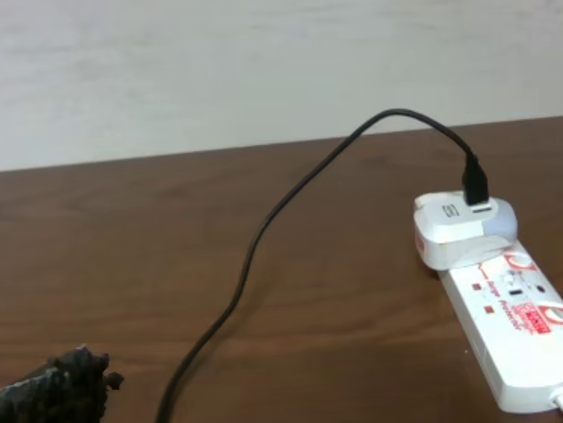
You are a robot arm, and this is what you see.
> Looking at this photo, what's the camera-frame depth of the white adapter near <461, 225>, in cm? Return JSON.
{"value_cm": 32.1}
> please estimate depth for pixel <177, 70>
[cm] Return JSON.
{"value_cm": 58.2}
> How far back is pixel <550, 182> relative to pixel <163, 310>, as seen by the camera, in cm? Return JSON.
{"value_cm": 8.3}
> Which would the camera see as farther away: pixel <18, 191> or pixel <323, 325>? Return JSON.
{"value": "pixel <18, 191>"}
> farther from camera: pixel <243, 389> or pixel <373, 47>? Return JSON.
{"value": "pixel <373, 47>"}
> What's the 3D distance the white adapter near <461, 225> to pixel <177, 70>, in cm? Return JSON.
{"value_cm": 39.5}
